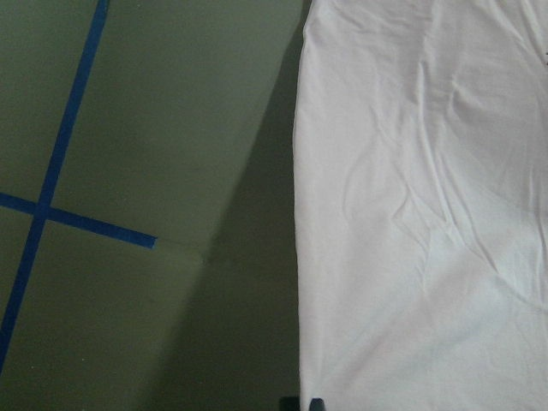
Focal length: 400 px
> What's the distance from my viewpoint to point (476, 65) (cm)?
around 31.6 centimeters
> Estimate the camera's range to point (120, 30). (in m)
around 0.316 meters
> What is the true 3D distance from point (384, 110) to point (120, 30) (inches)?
around 8.6 inches
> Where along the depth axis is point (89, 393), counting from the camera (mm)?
around 313 millimeters
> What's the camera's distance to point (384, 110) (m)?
around 0.316 meters
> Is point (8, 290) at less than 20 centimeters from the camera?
no
